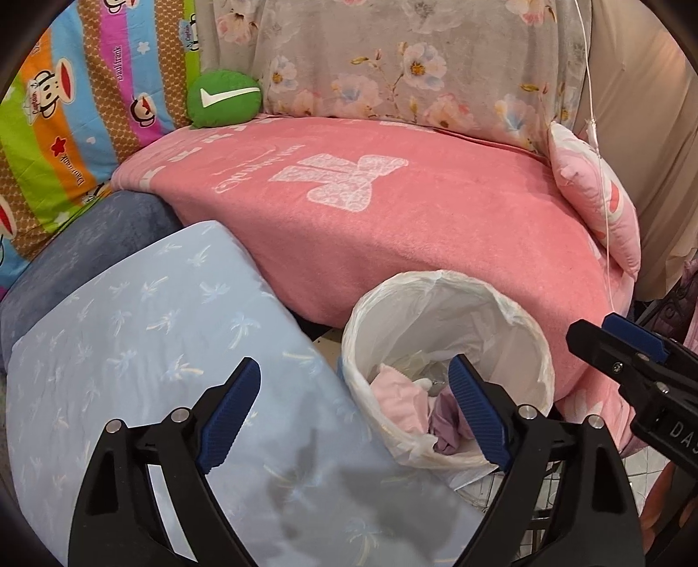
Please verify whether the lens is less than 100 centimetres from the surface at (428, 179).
Yes.
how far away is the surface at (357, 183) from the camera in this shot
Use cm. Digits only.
46.7
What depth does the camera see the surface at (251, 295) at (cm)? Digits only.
33.0
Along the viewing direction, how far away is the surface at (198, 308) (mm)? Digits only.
309
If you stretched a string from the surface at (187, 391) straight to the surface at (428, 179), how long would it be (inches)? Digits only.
20.8
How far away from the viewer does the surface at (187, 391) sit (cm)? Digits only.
23.0
